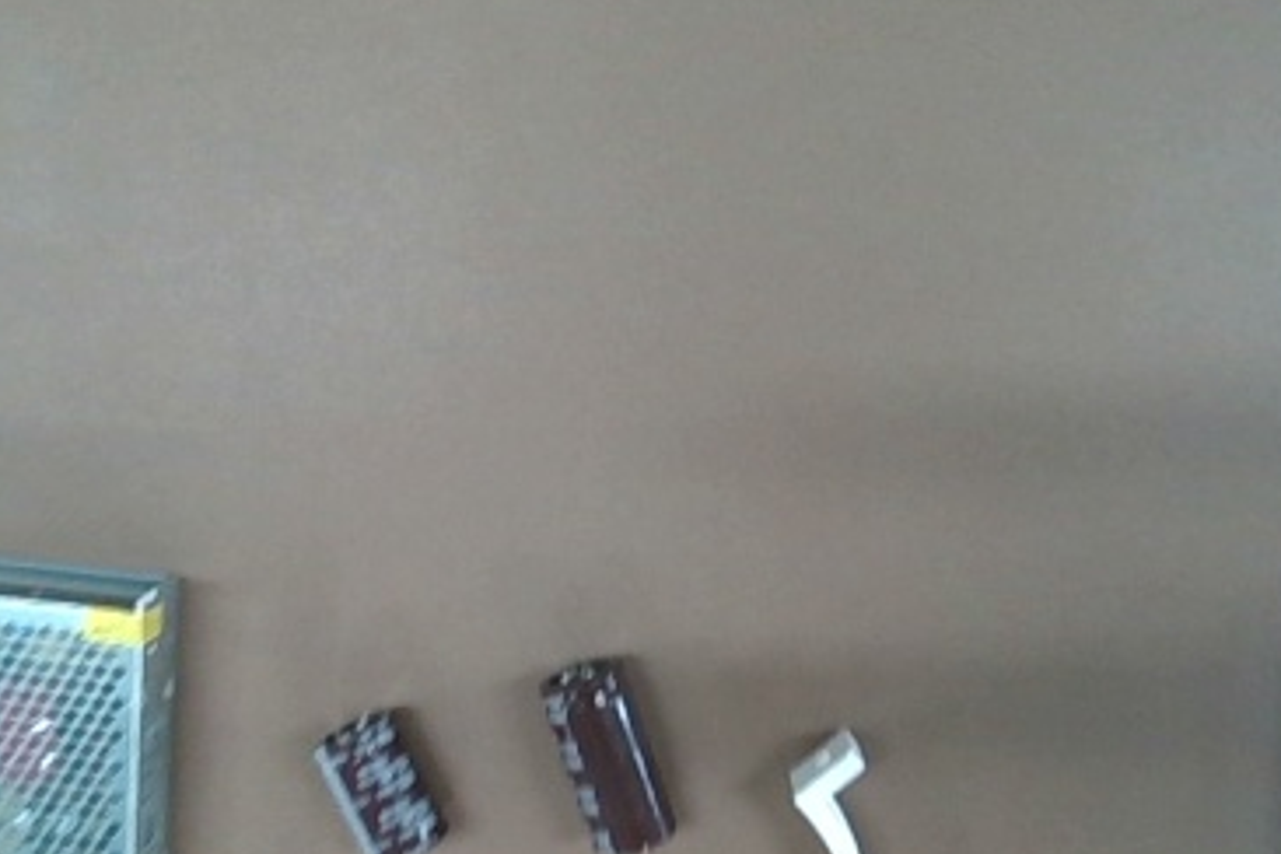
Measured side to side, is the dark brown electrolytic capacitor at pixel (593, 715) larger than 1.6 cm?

Yep.

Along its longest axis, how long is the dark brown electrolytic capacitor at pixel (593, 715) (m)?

0.065 m.

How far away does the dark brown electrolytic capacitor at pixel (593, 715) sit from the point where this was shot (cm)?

44.5 cm.

